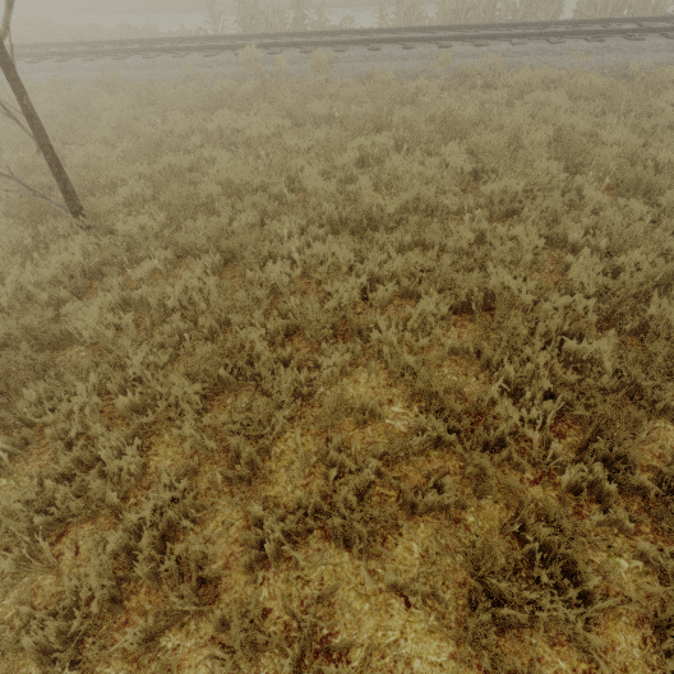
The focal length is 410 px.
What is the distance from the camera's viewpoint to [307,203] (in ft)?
22.3

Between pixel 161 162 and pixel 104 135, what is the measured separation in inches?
100

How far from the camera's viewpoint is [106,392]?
3.82 metres

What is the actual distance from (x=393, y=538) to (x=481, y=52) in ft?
41.2

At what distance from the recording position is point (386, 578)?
9.26ft

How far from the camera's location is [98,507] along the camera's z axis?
10.5ft

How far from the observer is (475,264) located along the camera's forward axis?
5036mm

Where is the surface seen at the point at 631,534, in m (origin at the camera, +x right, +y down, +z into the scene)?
(2.13, 1.42, 3.08)

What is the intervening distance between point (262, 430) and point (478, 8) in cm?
1822

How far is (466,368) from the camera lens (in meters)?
4.22

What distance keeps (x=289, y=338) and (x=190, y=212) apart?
3.04m

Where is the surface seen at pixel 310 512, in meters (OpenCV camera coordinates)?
(-0.20, 1.30, 3.11)

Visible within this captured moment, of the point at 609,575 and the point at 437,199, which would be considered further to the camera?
the point at 437,199

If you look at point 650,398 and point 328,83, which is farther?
point 328,83

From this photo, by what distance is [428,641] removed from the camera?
9.01ft

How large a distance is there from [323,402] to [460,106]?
27.7 feet

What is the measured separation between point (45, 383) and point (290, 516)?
8.81 ft

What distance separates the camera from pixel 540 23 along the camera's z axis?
12149 mm

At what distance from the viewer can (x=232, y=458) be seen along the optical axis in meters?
3.52

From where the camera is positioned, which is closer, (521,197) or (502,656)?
(502,656)

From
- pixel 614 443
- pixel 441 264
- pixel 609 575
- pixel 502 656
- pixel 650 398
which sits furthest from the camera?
pixel 441 264

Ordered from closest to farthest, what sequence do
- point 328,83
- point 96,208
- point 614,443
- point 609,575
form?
point 609,575, point 614,443, point 96,208, point 328,83

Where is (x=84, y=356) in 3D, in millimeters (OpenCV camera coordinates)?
(-2658, 200, 4255)
